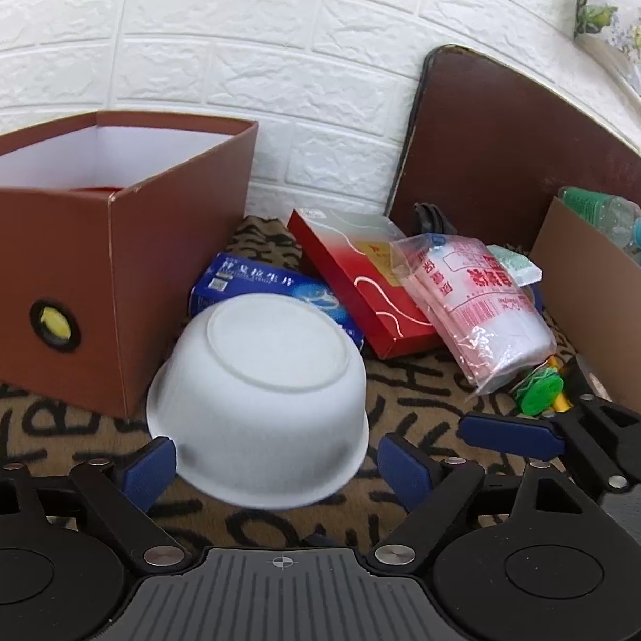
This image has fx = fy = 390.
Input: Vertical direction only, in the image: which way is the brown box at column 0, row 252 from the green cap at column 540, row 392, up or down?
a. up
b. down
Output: a
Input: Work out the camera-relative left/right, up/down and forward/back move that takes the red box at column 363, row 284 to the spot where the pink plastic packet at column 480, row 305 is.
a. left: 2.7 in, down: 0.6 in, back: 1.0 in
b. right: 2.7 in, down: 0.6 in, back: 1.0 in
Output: b
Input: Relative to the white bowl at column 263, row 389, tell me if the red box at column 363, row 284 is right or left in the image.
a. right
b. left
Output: a
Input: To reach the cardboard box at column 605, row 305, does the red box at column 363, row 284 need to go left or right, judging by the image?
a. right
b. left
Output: a
